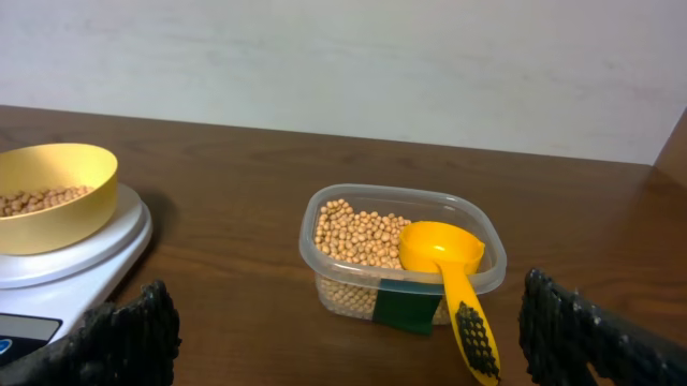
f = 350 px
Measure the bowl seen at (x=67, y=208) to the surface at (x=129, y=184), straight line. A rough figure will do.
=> about 197 millimetres
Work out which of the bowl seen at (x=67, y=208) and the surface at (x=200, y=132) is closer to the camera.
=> the bowl seen at (x=67, y=208)
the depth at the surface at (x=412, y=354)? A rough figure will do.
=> about 270 millimetres
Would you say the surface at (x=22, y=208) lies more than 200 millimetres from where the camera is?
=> yes
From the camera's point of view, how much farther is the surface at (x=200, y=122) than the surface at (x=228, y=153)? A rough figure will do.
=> about 81 millimetres
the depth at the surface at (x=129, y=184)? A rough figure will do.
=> about 440 millimetres
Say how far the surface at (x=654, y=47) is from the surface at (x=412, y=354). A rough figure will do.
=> about 634 millimetres
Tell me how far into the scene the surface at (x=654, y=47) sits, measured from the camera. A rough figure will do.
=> about 550 millimetres
